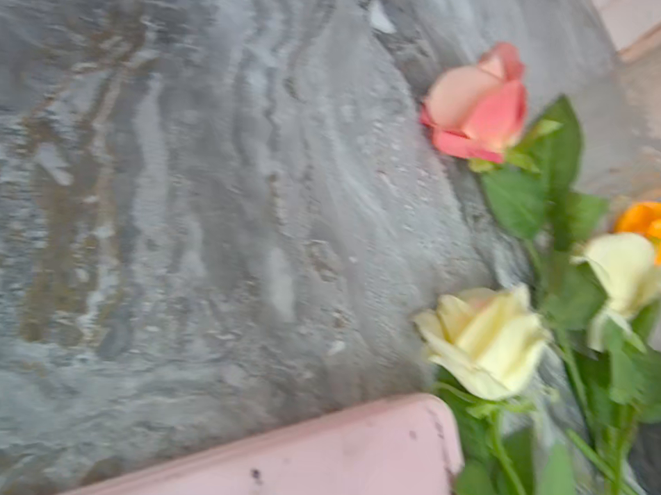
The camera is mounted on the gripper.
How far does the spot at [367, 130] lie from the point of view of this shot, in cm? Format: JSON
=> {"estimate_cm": 27.0}
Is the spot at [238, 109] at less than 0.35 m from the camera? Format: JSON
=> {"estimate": true}
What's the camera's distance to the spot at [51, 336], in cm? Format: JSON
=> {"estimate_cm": 17.7}
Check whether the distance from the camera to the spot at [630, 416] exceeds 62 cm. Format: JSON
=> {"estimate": false}
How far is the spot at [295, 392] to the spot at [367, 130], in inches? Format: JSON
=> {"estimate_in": 5.6}
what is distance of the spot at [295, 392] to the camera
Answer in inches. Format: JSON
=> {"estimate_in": 8.2}
